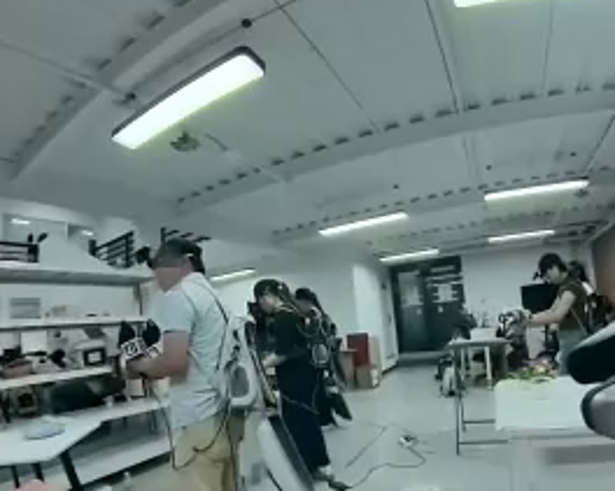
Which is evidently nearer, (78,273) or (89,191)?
(78,273)

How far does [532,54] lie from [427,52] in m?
0.79

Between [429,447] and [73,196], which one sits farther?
[73,196]

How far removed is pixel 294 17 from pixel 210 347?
1.90m

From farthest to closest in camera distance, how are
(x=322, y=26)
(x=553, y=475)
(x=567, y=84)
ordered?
(x=567, y=84) > (x=322, y=26) > (x=553, y=475)

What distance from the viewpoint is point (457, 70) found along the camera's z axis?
250.7 cm

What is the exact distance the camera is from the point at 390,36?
7.192 ft

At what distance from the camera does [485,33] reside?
2.10m

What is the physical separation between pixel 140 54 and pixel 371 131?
6.879ft

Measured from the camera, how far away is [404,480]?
2.05 m

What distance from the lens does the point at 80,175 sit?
3475 mm

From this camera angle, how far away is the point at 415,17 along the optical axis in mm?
2023

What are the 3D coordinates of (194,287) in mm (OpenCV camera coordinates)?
(-451, 156, 1394)

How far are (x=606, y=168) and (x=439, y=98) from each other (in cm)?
321.7

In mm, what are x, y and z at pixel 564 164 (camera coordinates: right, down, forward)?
(3243, -1227, 3915)

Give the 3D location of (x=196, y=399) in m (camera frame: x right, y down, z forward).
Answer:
(-0.444, 0.573, 1.257)

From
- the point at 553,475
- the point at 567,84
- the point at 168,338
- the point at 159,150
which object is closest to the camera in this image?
the point at 553,475

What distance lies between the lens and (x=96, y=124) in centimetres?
275.8

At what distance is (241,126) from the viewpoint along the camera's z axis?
10.334 feet

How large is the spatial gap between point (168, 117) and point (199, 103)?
0.793 feet

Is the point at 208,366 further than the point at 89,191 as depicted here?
No

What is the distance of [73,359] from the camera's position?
2.80 meters

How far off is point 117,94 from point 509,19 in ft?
8.08
